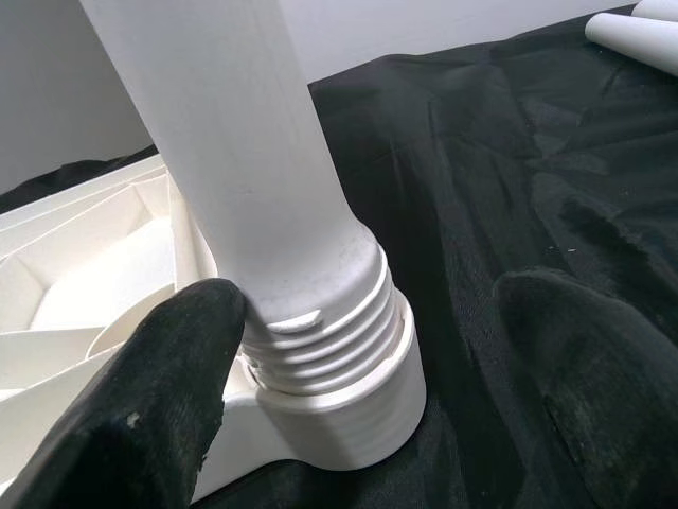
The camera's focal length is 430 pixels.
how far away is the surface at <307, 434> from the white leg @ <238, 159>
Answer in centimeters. 8 centimeters
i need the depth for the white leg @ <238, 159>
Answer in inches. 3 inches
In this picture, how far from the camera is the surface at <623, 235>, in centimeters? 18 centimeters
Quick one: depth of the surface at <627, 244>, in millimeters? 179 millimeters
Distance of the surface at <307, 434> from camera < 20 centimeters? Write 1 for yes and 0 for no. 1
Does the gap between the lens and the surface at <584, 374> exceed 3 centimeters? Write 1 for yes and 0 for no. 1
